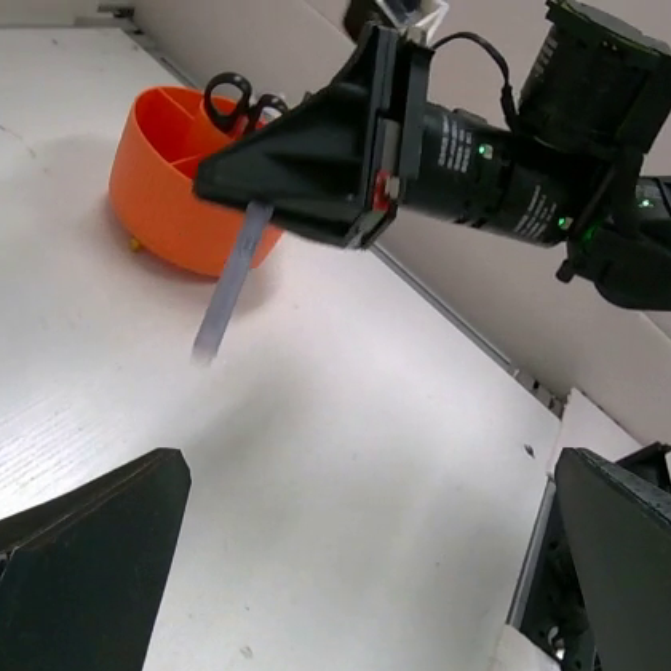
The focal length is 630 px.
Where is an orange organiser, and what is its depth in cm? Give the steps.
Pixel: (166, 194)
Endpoints: (158, 256), (202, 109)
Span in the image = √((202 − 158)² + (256 − 109)²) = 153 px
Physical span ≈ 12.0 cm
Depth = focal length × physical span / span in the image = 630 × 12.0 / 153 = 49.4 cm
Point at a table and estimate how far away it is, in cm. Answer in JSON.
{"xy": [360, 481], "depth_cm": 50.8}
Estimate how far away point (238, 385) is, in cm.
49.5
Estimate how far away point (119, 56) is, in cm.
68.3
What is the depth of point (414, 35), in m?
0.31
